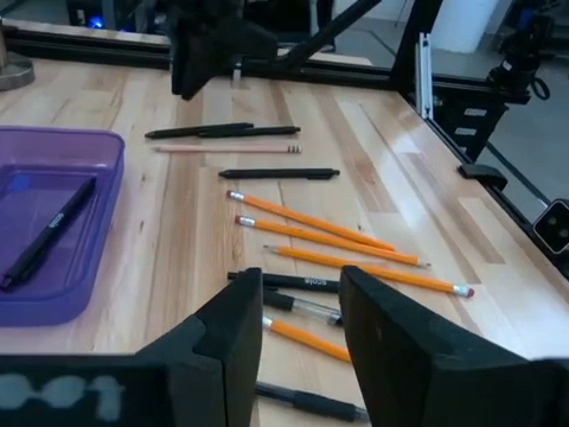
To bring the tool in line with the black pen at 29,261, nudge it left.
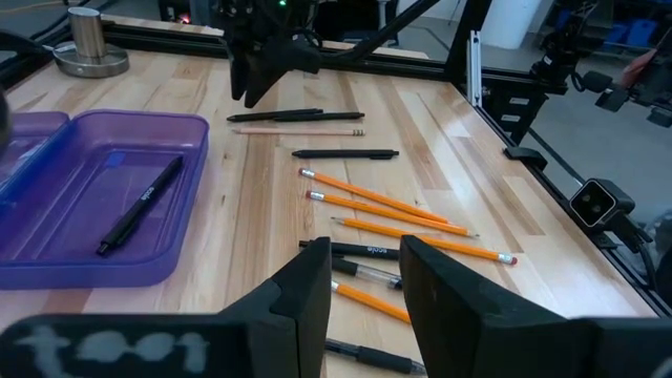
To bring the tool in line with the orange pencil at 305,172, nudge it left.
